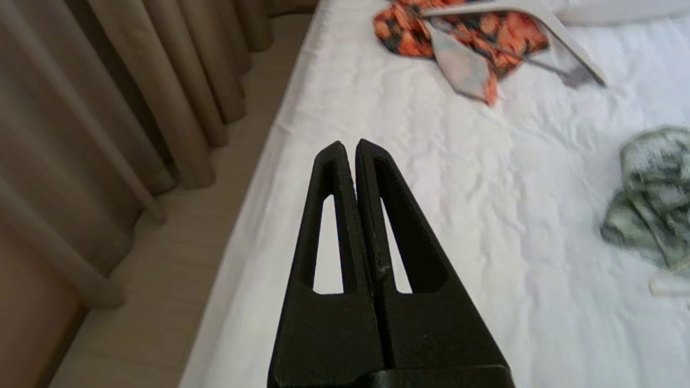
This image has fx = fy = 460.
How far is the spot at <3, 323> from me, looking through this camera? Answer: 3.7 feet, roughly.
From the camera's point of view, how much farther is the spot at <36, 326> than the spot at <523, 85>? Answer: It's 0.9 feet farther away.
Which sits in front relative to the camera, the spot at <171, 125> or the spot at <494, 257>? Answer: Closer: the spot at <494, 257>
